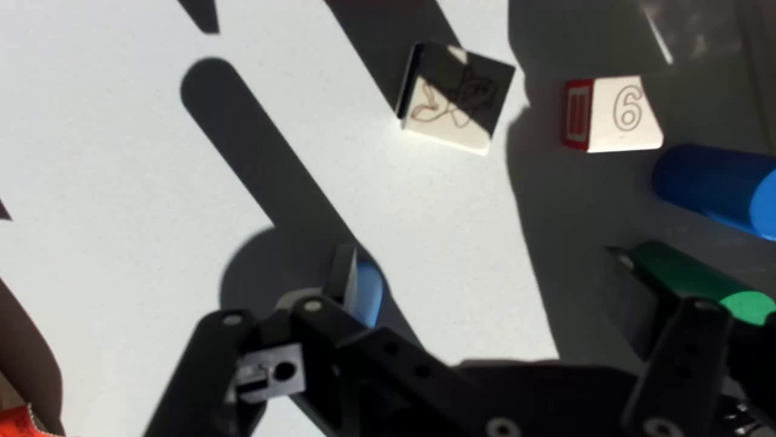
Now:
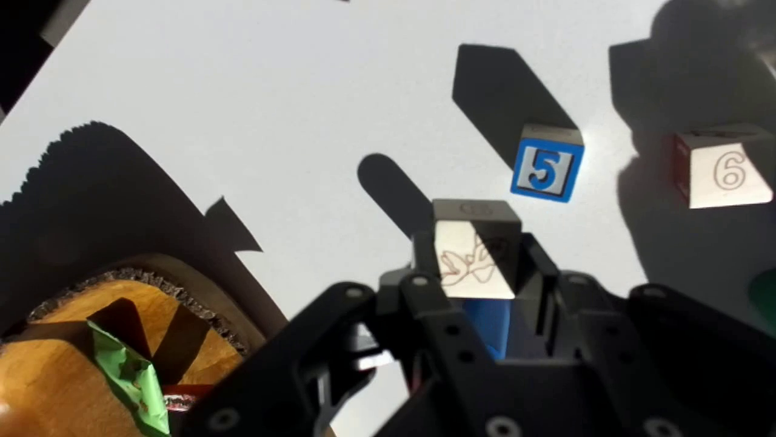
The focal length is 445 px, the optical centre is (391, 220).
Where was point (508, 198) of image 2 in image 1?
[385, 147]
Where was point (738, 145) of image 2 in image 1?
[637, 79]
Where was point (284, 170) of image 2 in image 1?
[66, 82]
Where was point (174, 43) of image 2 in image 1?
out of view
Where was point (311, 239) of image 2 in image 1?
[100, 194]
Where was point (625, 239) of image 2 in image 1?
[511, 206]
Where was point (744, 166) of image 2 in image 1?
[640, 104]
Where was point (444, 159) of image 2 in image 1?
[310, 88]
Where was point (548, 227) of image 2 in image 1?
[430, 188]
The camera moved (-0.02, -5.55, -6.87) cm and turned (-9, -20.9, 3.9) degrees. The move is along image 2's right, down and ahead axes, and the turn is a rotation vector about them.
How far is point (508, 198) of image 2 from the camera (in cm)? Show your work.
Same point in image 1: (385, 147)
Lens distortion: small
Without the rotation = (385, 147) rotated by (9, 20.9, -3.9) degrees = (549, 59)
Disparity in y = 59 - 198 = -139 px
Pixels from centre = 59 - 220 = -161 px
Depth = (focal length * move down - pixels from centre * move ahead) / disparity = (445 * (-5.55) - (-161) * (-6.87)) / (-139) = (-2469.75 - 1106.07) / (-139) = -3575.82 / (-139) = 25.7 cm
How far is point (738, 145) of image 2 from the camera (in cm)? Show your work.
Same point in image 1: (637, 79)
Lens distortion: small
Without the rotation = (637, 79) rotated by (9, 20.9, -3.9) degrees = (939, -107)
Disparity in y = -107 - 145 = -252 px
Pixels from centre = -107 - 220 = -327 px
Depth = (focal length * move down - pixels from centre * move ahead) / disparity = (445 * (-5.55) - (-327) * (-6.87)) / (-252) = (-2469.75 - 2246.49) / (-252) = -4716.24 / (-252) = 18.7 cm
